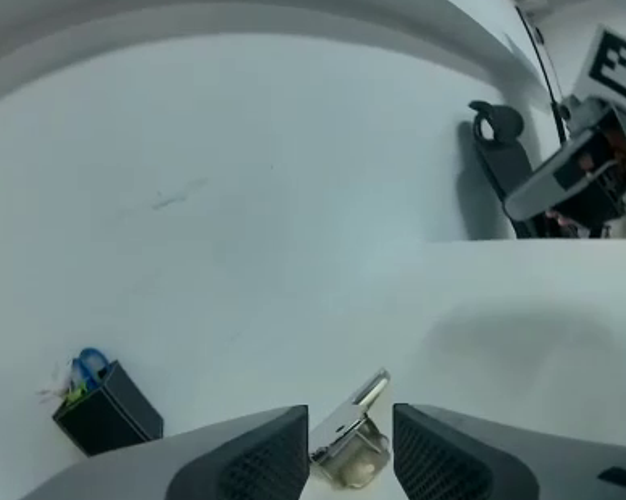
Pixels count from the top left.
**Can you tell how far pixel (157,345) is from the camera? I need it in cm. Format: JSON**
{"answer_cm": 32.7}

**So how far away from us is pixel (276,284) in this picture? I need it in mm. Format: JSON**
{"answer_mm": 431}

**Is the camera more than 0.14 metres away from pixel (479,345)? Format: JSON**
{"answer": true}

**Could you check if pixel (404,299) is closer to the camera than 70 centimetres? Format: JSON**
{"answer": true}

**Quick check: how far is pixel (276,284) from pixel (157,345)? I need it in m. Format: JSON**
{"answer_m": 0.217}

